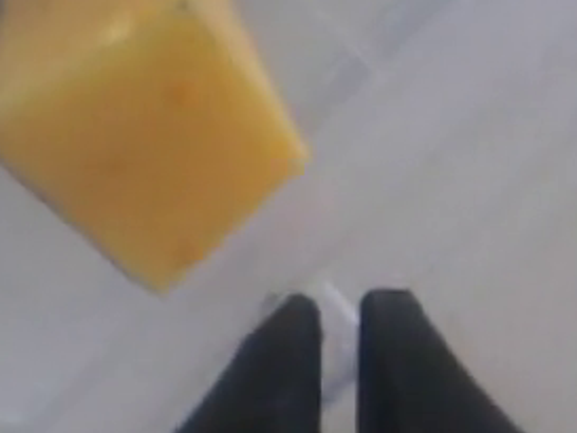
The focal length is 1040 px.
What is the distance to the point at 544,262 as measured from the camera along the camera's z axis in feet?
1.044

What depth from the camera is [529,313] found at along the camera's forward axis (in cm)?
31.5

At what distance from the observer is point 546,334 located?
0.312 metres

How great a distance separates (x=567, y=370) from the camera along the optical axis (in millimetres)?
307

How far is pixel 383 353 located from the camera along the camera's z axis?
0.109 metres

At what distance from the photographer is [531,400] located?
30.7cm

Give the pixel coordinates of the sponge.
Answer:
[138,81]
